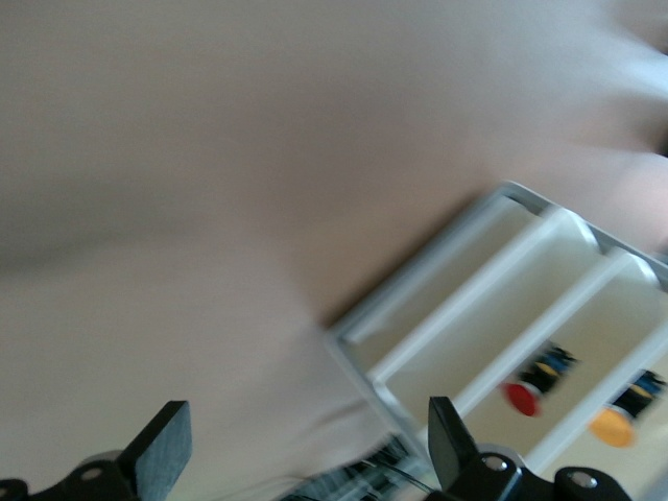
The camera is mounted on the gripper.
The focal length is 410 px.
[request] Which is at less depth: the red-capped button located at (532, 387) or the spot at (8, 338)?
[reply] the spot at (8, 338)
[request] Tell me how far into the scene the cabinet located at (501, 303) sits, measured from the camera.
[reply] 0.396 m
[request] Give me the range from the camera to the spot at (330, 435).
[reply] 0.669 m
[request] Looking at this photo, what's the depth of the spot at (72, 278)?
[reply] 0.251 m
[request] Could you estimate how far the spot at (526, 463) is from the camera?
[reply] 0.372 m
[request] Is the spot at (169, 172) more remote from the camera than the spot at (543, 263)? True or false?
[reply] false
[request] The cabinet located at (501, 303) is how far from the red-capped button located at (532, 387)?
[reply] 0.097 m
